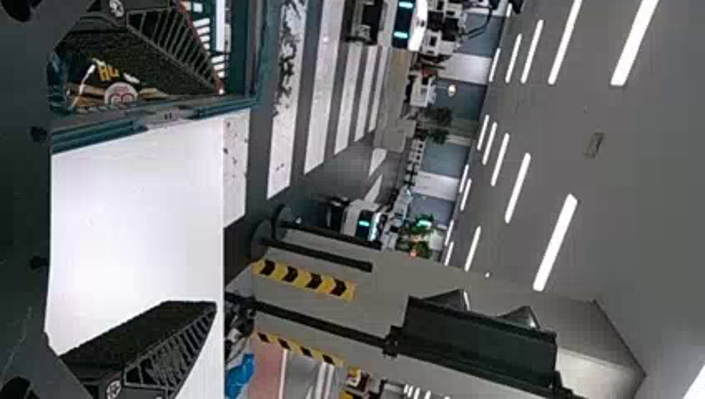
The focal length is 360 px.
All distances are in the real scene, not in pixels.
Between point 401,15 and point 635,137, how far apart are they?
2.325 m

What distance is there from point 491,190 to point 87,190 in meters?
8.870

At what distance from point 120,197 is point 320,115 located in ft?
10.114

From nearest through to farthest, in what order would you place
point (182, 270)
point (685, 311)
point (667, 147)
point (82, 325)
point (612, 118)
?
point (82, 325) < point (182, 270) < point (685, 311) < point (667, 147) < point (612, 118)

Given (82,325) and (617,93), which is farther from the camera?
(617,93)

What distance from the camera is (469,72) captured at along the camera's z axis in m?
14.166

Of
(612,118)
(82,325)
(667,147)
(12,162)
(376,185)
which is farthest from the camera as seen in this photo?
(376,185)

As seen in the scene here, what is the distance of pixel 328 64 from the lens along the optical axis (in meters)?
3.316

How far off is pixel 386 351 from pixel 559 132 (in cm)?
434.9

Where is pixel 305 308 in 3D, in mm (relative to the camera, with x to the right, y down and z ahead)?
(-366, 851, 2770)

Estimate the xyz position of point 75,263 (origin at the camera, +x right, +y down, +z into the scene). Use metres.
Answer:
(-0.330, 0.078, 0.426)

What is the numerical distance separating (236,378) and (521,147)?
6.127 metres

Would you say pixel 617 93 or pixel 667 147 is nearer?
pixel 667 147

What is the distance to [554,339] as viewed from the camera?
1.684 meters

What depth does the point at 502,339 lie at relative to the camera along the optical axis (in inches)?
67.69

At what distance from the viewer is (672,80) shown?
265.8cm

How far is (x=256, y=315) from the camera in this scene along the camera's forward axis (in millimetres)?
2896

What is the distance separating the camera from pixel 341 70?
3.784 m

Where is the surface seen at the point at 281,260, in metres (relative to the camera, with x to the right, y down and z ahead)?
(-0.558, 0.492, 2.842)

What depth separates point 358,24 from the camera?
3.681 metres

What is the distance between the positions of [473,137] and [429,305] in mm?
13874

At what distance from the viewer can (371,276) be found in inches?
112.33
